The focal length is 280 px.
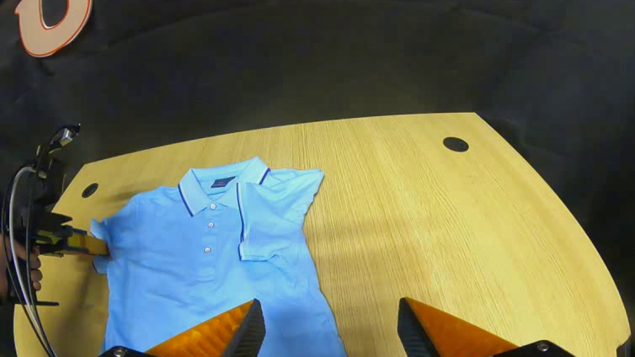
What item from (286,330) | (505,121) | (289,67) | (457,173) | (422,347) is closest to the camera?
(422,347)

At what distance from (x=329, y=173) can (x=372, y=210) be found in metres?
0.11

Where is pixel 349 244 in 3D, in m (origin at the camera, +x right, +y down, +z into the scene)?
(0.040, 0.092, 0.322)

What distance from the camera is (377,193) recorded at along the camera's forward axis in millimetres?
390

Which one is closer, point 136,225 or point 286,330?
point 286,330

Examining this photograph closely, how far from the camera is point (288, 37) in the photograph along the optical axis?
404 mm

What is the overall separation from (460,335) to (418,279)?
19.9cm

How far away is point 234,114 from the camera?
54.3 cm

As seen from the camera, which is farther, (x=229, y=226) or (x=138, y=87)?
(x=138, y=87)

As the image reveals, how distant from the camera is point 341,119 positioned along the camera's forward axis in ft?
1.91

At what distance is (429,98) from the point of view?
536mm

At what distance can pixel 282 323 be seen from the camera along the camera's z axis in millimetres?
240

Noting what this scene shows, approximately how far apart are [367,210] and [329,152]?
0.17 metres

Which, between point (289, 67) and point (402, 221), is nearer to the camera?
point (402, 221)

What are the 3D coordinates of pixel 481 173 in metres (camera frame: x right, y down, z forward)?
(0.278, -0.014, 0.402)

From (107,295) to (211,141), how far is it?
1.365 ft

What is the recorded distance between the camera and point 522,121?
1.662 ft

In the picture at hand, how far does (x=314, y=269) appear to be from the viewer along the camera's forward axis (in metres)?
0.29

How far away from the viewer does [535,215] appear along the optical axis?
1.022 ft

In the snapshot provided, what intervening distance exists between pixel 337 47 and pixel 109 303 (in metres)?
0.59

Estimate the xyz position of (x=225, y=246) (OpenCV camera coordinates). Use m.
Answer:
(-0.123, 0.100, 0.334)

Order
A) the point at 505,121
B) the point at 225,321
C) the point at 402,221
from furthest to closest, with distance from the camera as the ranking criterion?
the point at 505,121 > the point at 402,221 > the point at 225,321

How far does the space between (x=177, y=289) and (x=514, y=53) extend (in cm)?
76.7
